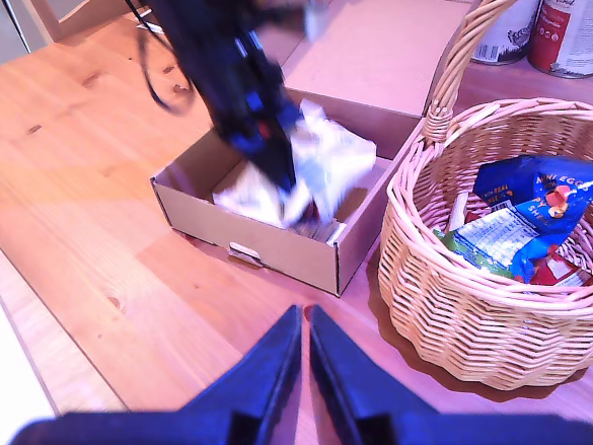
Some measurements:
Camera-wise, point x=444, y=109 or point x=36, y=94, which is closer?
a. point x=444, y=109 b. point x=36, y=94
a
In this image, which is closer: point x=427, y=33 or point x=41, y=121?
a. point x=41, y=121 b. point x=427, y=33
b
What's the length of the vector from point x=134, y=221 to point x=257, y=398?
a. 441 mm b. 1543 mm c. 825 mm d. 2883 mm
a
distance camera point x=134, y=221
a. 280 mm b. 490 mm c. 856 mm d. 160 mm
b
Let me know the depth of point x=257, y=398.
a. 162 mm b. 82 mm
b
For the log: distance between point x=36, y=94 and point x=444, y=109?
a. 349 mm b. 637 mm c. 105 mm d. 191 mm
b
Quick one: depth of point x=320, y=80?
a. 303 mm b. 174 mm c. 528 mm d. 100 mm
c
